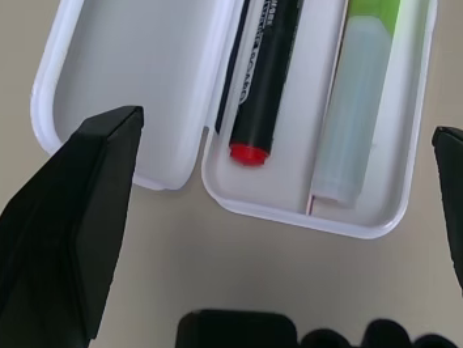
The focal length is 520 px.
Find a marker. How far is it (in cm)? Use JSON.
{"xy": [251, 138], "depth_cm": 21.9}
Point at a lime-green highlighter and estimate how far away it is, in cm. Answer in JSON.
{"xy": [345, 147], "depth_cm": 21.1}
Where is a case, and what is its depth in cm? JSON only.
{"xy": [153, 30], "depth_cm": 19.7}
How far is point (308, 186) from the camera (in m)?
0.219
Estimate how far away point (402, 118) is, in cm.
21.9
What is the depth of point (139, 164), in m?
0.191
